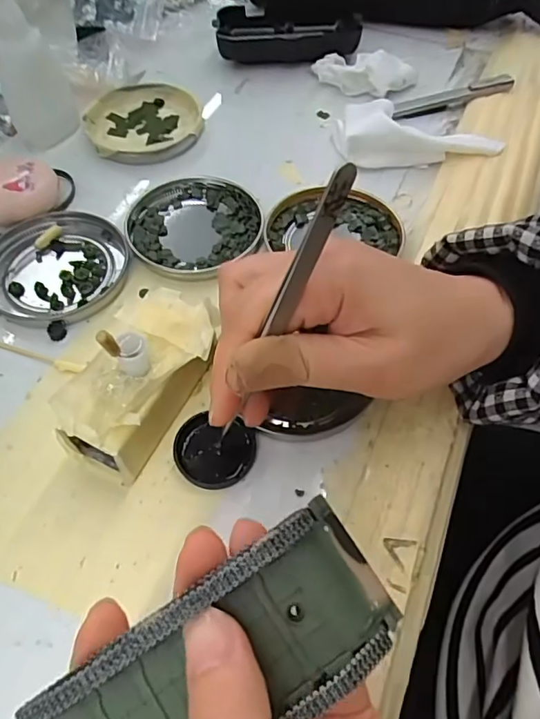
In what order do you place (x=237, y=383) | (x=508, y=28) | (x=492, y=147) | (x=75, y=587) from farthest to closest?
1. (x=508, y=28)
2. (x=492, y=147)
3. (x=75, y=587)
4. (x=237, y=383)

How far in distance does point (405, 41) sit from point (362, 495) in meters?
0.40

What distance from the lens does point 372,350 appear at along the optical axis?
203 millimetres

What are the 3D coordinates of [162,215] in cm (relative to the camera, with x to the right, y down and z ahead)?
(-6.6, -8.8, 32.7)

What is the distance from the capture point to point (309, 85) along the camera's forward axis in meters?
0.41

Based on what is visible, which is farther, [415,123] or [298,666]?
[415,123]

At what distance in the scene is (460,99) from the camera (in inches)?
15.30

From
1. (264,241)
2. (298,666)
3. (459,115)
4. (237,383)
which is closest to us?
(298,666)

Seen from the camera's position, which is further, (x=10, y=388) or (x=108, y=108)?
(x=108, y=108)

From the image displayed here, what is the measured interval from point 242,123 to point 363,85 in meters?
0.10

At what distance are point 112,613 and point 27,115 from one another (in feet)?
1.08

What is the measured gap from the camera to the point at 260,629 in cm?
14.4

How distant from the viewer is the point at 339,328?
208 mm

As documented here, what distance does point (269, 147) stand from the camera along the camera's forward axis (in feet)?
1.23

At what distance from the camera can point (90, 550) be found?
0.724 ft

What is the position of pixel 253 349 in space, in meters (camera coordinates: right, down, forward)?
(-0.006, -0.004, 0.193)

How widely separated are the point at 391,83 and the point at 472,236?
0.675ft

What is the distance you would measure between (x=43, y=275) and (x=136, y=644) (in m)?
0.22

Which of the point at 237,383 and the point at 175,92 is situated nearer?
the point at 237,383

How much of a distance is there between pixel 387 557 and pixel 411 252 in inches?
6.75

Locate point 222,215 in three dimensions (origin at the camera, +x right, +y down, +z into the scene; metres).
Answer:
(-0.029, -0.088, 0.325)

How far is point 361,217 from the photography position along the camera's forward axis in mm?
322

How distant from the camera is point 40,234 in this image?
1.037 ft
